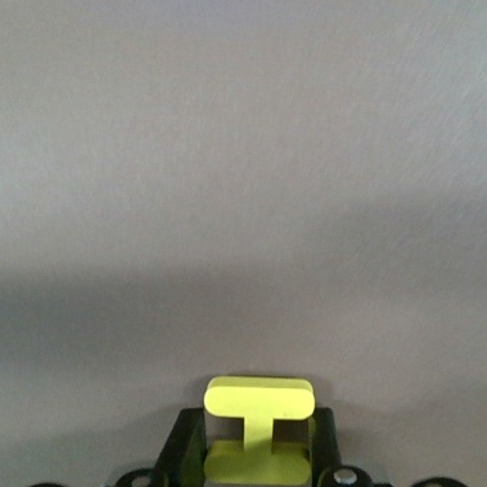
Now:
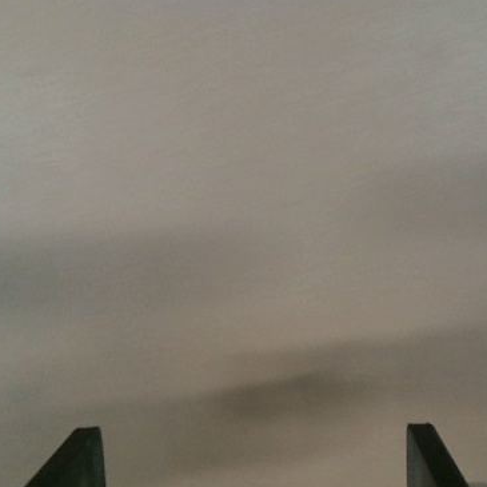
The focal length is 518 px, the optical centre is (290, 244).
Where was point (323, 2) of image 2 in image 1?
out of view
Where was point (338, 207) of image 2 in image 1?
out of view
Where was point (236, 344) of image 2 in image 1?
[462, 466]
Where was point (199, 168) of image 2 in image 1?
[425, 230]
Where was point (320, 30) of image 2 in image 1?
out of view
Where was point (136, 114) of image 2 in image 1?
[345, 158]
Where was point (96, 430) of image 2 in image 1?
on the gripper
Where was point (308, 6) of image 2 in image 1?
out of view
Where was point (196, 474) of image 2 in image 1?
out of view
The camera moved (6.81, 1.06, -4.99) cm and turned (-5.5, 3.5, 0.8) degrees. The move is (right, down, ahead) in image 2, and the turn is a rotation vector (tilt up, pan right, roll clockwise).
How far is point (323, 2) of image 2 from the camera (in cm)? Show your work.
In image 1: out of view, so can't triangulate
Depth ≈ 19.8 cm
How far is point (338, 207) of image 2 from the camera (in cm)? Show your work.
In image 1: out of view, so can't triangulate
Depth ≈ 21.2 cm
